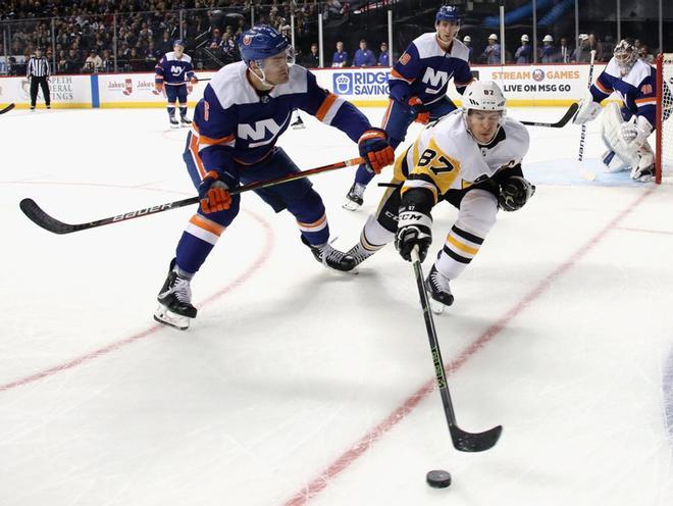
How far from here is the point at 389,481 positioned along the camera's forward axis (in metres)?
1.89

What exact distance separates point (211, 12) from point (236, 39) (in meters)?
0.78

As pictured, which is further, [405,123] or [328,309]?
[405,123]

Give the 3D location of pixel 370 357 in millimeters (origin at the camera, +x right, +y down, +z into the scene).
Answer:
(110, 335, 2689)

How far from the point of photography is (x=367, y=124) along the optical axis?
10.5 ft

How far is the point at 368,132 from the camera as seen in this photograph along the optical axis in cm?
313

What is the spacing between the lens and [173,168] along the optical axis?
7133 mm

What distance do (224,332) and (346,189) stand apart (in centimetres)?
298

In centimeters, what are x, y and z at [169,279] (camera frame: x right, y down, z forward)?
(-61, 9, 305)

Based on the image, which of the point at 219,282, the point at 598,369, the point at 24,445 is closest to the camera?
the point at 24,445

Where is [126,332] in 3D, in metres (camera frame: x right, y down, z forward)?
(-0.75, 0.28, 2.99)

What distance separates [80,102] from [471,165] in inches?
516

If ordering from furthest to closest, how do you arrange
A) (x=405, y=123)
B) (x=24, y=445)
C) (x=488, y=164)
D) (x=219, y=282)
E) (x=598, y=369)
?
(x=405, y=123) → (x=219, y=282) → (x=488, y=164) → (x=598, y=369) → (x=24, y=445)

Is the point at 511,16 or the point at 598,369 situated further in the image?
the point at 511,16

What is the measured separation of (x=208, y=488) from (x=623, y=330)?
1633mm

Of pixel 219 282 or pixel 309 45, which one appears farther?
pixel 309 45

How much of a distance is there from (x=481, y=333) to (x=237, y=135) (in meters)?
1.13

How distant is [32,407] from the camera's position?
2348 mm

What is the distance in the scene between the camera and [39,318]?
3.15 m

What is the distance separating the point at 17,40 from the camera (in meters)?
15.5

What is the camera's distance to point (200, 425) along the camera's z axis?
7.25ft

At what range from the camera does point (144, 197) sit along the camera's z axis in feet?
19.1

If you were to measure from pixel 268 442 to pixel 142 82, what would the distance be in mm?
13103
